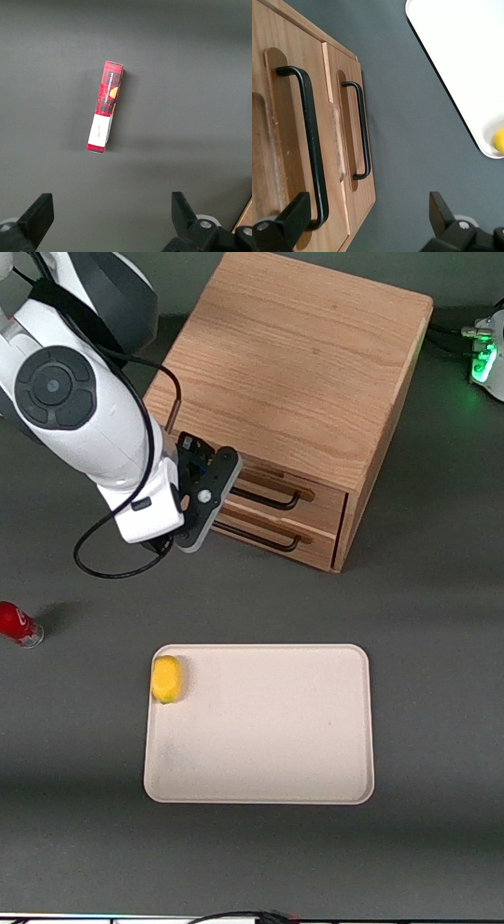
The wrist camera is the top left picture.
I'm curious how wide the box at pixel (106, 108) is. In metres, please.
Side to side, the width of the box at pixel (106, 108) is about 0.044 m.
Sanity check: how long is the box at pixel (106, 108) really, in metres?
Measured end to end, the box at pixel (106, 108) is approximately 0.221 m.
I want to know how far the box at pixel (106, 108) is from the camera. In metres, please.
The box at pixel (106, 108) sits 0.488 m from the camera.
